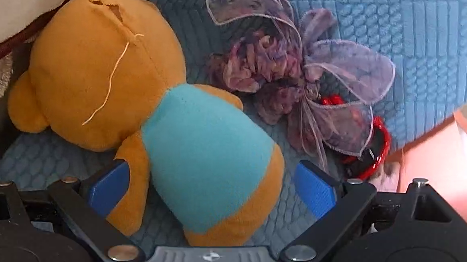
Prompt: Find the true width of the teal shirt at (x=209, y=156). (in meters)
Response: Probably around 0.083 meters.

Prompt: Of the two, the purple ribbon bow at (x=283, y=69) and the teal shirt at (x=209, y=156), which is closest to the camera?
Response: Looks like the teal shirt.

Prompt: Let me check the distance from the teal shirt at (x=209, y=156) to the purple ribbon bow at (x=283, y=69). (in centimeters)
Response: About 13.0 centimeters apart.

